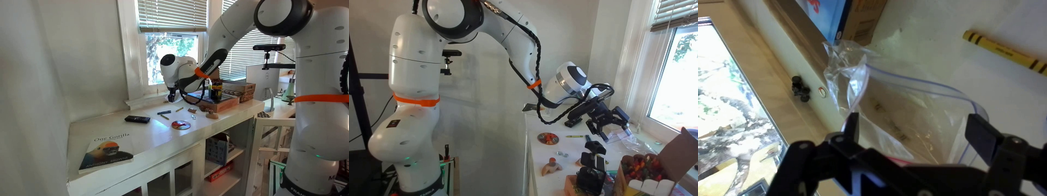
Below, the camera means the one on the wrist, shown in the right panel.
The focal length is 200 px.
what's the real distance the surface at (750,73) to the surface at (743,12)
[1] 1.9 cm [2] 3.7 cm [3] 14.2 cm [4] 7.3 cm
3
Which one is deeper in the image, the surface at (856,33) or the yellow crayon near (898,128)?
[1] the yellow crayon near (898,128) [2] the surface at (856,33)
1
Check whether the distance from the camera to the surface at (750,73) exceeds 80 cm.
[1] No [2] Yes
1
